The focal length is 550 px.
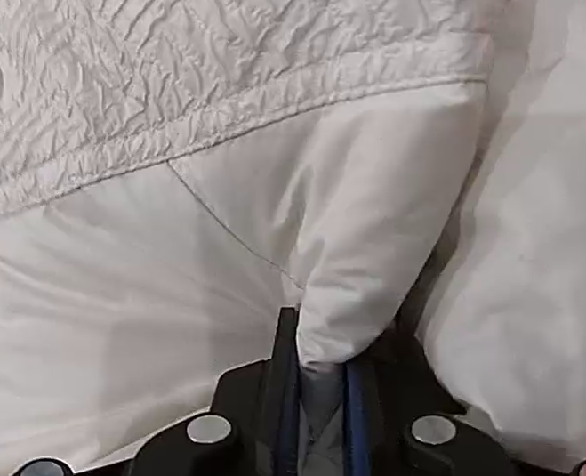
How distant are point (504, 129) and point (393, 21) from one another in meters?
0.032

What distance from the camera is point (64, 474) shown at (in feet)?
0.229

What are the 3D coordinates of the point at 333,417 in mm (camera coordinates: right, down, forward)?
(7, 34, 98)

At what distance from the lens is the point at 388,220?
3.88 inches

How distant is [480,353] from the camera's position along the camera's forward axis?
90 mm

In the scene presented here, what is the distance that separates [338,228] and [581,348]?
49mm

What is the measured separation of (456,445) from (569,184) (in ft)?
0.175

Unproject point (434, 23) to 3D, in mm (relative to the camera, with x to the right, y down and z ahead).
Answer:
(29, -44, 104)

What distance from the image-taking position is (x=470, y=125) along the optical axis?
0.099 m

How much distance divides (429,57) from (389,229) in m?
0.036

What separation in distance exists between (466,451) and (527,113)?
66 millimetres

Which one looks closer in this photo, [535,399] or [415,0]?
[535,399]

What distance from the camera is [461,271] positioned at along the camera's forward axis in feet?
0.316

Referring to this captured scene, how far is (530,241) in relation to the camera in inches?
3.64

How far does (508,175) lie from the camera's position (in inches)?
3.85

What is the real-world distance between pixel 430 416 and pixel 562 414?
24mm

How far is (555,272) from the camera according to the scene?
9.0cm

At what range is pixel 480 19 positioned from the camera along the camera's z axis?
104 mm

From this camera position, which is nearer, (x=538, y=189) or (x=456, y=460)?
(x=456, y=460)

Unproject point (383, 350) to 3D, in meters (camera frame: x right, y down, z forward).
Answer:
(0.017, 0.022, 0.102)
